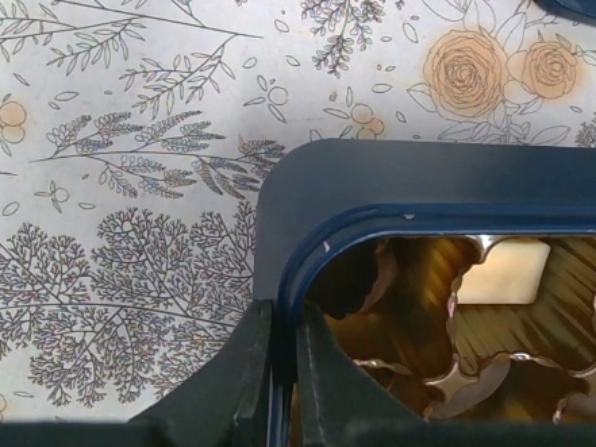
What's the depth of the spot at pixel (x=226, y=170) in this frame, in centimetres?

About 24.2 centimetres.

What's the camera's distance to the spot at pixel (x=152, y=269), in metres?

About 0.236 metres.

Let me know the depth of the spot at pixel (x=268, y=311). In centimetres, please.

About 13.4 centimetres.

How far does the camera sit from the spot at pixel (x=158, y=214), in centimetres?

About 23.7 centimetres.

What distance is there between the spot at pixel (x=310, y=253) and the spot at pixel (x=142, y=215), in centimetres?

About 13.1 centimetres.

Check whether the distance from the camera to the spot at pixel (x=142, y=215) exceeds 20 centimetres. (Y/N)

Y.

